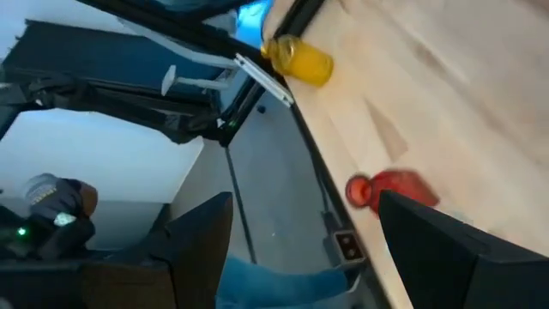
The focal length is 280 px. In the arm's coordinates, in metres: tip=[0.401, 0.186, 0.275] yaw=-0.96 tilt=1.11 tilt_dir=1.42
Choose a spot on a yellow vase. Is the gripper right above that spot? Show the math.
Yellow vase: at (300, 61)
Going straight down, the gripper lands at: (534, 225)
Gap right in the image ≈ -0.226 m
Gap up in the image ≈ 0.274 m
Image right, in the arm's axes = (cos(yaw), sin(yaw)) = (cos(-0.96), sin(-0.96)) = (0.574, -0.819)
Image up, in the arm's axes = (-sin(yaw), cos(yaw)) = (0.819, 0.574)
Move = gap right × image right + gap up × image up = -0.226 × (0.574, -0.819) + 0.274 × (0.819, 0.574) = (0.095, 0.342) m
Goal = tip + move = (0.401, 0.186) + (0.095, 0.342) = (0.496, 0.528) m
Distance to move = √(0.095² + 0.342²) = 0.355 m
Lined up (within 0.02 m)? 0.355 ≥ 0.02, so no
